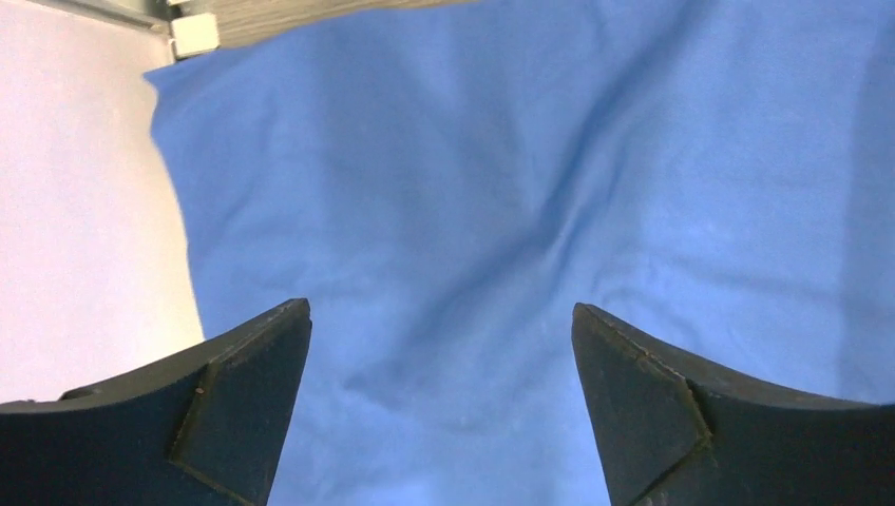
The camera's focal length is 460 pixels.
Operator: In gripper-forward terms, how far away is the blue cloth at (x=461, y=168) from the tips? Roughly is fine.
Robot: 9cm more.
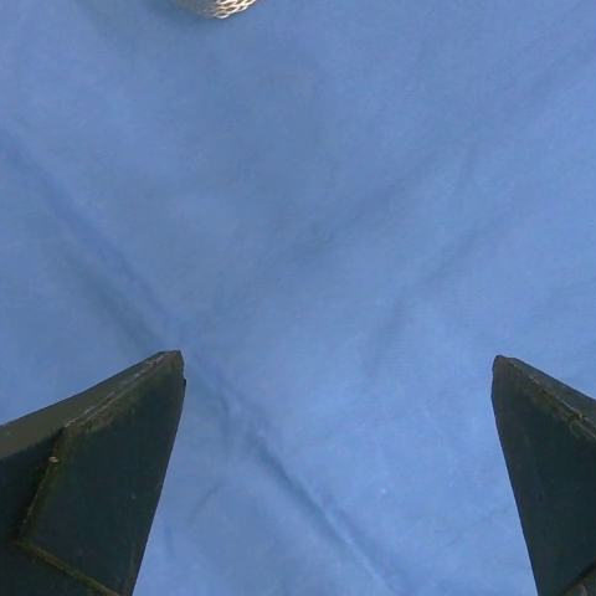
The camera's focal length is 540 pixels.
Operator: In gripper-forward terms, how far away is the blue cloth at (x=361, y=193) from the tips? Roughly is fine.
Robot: 13cm more.
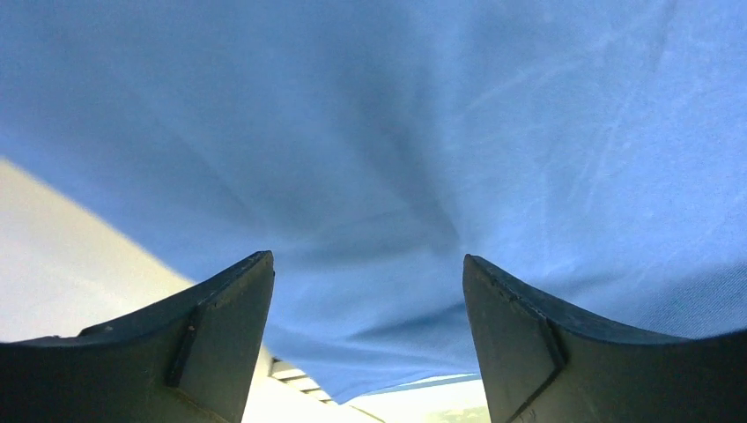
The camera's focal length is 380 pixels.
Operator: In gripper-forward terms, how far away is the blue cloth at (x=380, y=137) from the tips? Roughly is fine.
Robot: 2cm more.
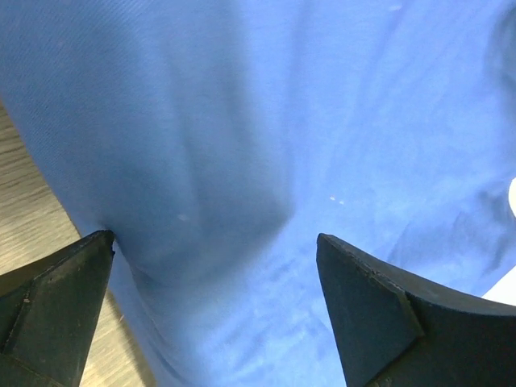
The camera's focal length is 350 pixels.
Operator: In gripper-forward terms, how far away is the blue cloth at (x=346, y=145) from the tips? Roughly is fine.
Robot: 8cm more.
